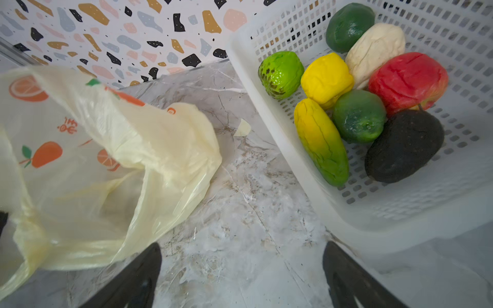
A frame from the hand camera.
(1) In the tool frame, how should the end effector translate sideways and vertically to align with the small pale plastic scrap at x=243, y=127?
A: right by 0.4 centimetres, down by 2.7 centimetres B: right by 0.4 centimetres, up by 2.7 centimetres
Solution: A
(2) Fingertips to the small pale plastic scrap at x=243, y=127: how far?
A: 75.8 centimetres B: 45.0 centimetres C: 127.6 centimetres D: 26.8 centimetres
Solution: D
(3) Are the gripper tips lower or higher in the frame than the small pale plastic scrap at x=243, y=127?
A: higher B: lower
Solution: B
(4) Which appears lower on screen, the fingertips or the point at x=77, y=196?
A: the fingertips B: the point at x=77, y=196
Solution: A
